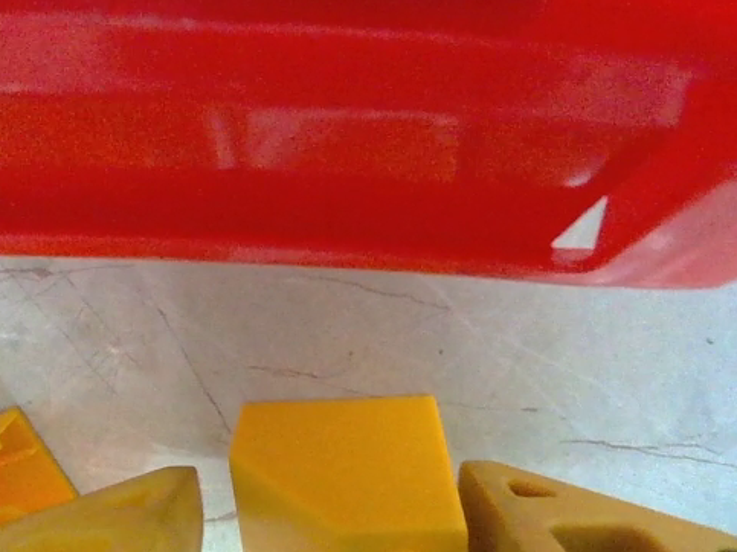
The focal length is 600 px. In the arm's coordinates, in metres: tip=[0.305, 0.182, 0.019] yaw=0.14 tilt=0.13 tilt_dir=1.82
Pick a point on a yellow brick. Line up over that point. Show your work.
Yellow brick: pixel (342, 490)
Where the gripper would land: (327, 496)
Gap right in the picture ~ 0.003 m
Gap up in the picture ~ 0.012 m
Picture right, in the arm's axes = (cos(yaw), sin(yaw)) = (cos(0.14), sin(0.14)) = (0.990, 0.140)
Picture up, in the arm's axes = (-sin(yaw), cos(yaw)) = (-0.140, 0.990)
Move = gap right * picture right + gap up * picture up = 0.003 * (0.990, 0.140) + 0.012 * (-0.140, 0.990) = (0.001, 0.012) m
Goal = tip + move = (0.305, 0.182) + (0.001, 0.012) = (0.306, 0.194) m
Length of the move = sqrt(0.001**2 + 0.012**2) = 0.012 m
Lined up to begin with (within 0.02 m)? 0.012 < 0.02, so yes
